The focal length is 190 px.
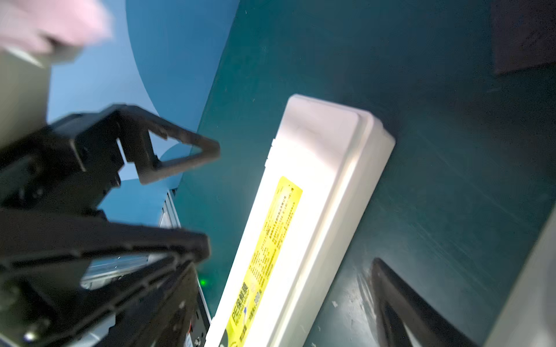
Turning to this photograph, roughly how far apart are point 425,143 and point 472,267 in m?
0.098

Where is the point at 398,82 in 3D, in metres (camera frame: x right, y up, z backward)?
(0.125, 0.080, -0.201)

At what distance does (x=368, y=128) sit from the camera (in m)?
0.149

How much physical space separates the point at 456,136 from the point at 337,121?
103 millimetres

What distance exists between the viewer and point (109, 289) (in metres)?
0.100

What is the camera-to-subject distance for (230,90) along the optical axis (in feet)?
1.457

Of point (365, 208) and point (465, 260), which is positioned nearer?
point (465, 260)

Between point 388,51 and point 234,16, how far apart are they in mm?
440

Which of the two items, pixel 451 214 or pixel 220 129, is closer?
pixel 451 214

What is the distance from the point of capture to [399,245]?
0.185 m

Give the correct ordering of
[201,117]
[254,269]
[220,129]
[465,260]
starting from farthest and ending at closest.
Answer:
[201,117]
[220,129]
[254,269]
[465,260]

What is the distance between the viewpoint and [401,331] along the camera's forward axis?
0.243 ft

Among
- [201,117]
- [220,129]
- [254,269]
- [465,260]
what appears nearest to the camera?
[465,260]

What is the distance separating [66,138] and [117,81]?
0.467m

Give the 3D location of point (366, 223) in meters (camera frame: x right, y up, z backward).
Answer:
(0.094, -0.057, -0.208)

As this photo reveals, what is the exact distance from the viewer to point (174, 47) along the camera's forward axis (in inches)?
18.74

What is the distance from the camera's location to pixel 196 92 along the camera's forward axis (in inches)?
21.38

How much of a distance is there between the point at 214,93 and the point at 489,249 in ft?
1.746

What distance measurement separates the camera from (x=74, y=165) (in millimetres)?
109

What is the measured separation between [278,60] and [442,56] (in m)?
0.231

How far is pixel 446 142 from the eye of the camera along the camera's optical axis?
0.555 ft

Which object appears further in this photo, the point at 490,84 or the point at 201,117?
the point at 201,117

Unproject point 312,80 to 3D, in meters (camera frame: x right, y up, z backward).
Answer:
(0.050, 0.114, -0.279)
